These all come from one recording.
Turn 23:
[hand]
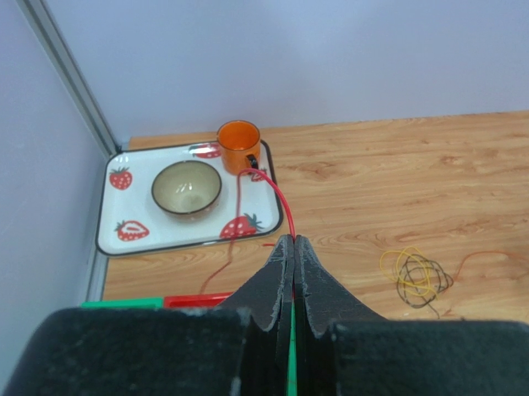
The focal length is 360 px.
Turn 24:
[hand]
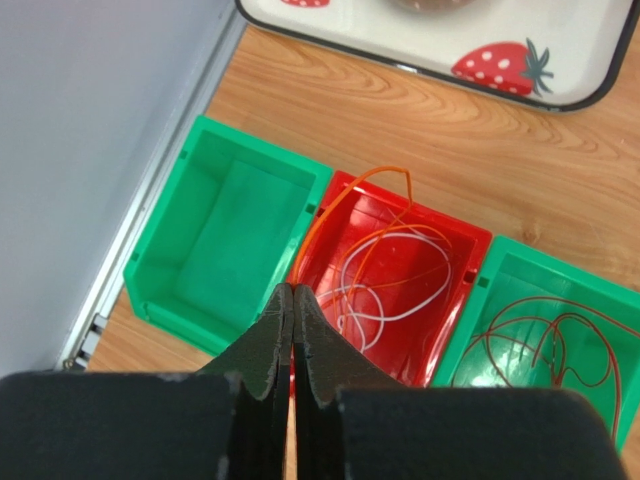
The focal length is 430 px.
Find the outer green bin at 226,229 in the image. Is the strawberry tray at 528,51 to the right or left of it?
right
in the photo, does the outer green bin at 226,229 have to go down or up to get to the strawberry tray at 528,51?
up
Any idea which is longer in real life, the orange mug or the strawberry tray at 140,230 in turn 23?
the strawberry tray
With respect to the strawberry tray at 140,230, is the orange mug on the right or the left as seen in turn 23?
right
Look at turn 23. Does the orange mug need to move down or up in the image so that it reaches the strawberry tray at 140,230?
down
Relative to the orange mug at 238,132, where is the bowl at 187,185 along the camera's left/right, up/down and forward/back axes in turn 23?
left: 3.7 inches, then down: 4.5 inches, then back: 1.8 inches
